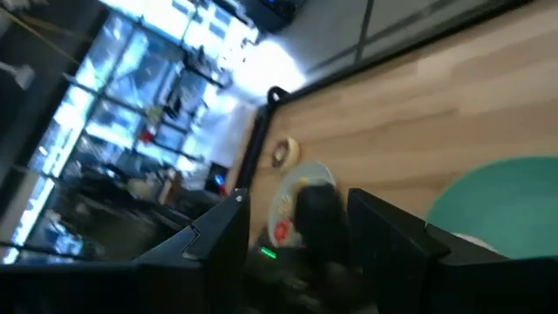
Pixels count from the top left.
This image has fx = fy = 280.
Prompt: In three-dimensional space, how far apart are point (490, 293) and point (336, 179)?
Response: about 18.5 in

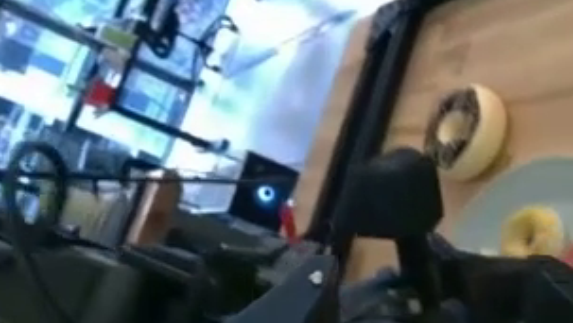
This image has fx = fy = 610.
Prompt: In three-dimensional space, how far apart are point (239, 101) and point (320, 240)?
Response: about 136.5 in

